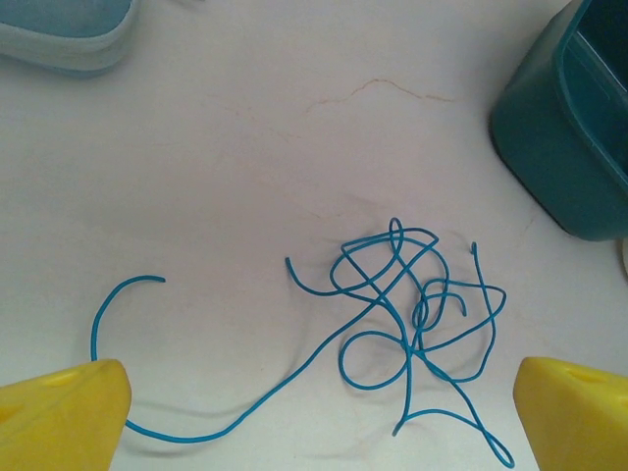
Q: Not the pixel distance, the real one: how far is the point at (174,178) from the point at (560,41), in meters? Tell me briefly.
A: Measured point to point, the point at (174,178) and the point at (560,41) are 0.252 m apart.
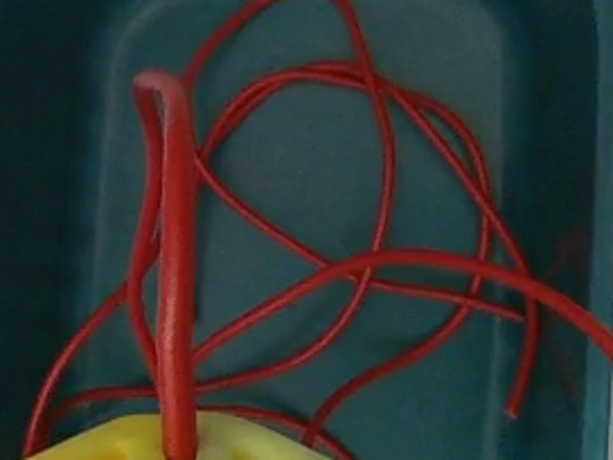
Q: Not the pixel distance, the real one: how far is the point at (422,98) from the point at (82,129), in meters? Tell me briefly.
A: Measured point to point, the point at (422,98) and the point at (82,129) are 0.109 m apart.
